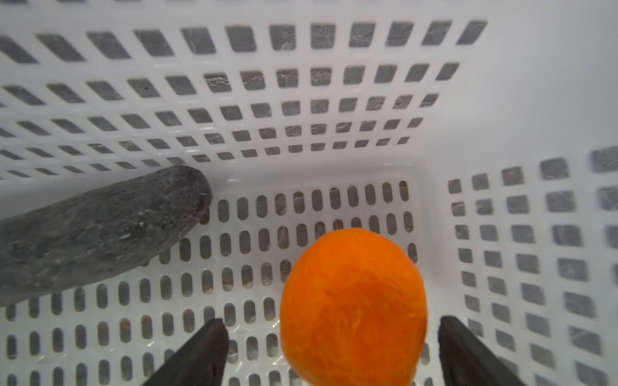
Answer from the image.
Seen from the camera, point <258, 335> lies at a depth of 4.9 inches.
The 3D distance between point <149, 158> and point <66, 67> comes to 1.8 inches.
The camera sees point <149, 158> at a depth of 4.4 inches.
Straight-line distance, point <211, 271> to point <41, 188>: 3.2 inches.
